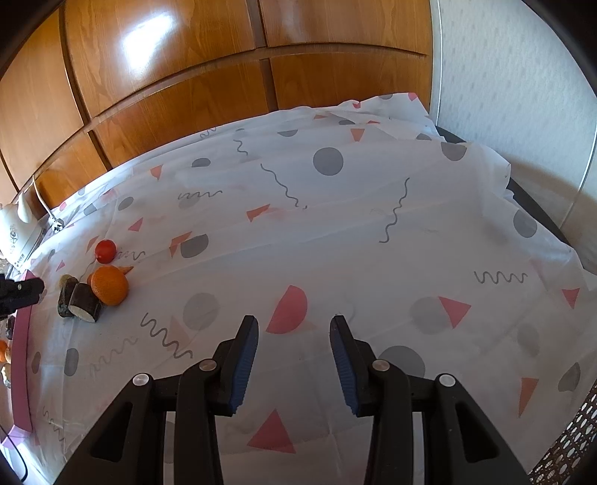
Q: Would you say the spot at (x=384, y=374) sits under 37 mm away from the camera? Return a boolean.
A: false
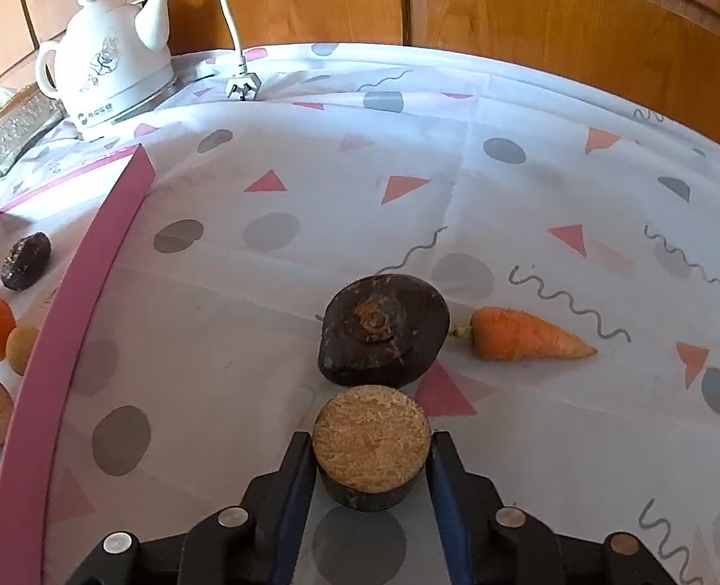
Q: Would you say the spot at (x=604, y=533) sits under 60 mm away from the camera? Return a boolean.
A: false
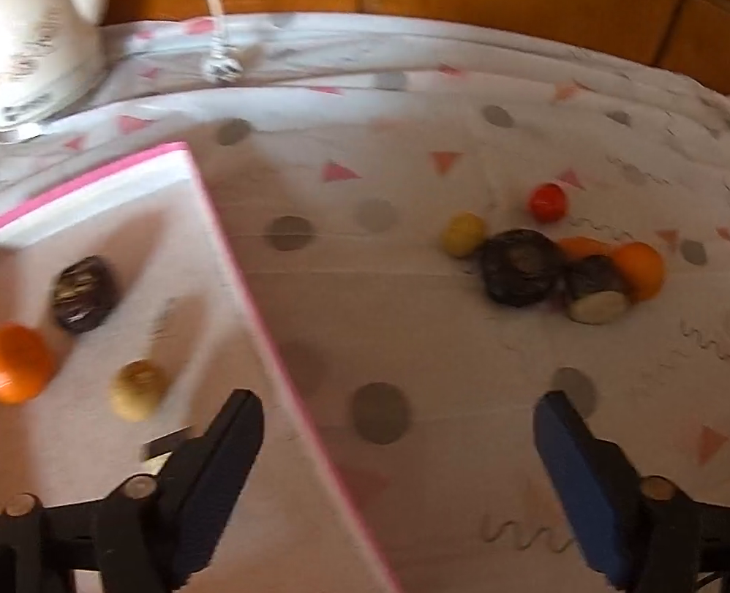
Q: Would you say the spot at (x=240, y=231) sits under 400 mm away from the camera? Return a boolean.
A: true
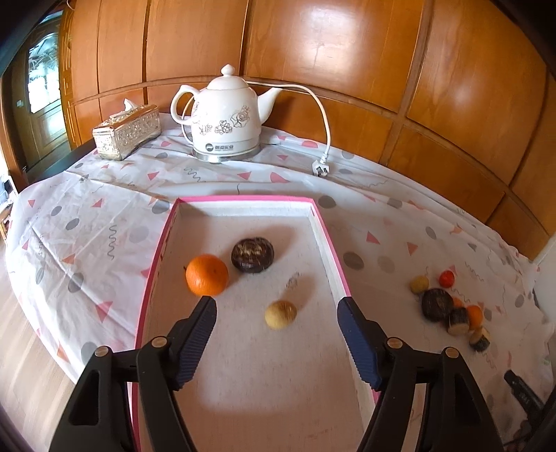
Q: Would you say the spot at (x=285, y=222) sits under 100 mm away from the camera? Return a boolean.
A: false
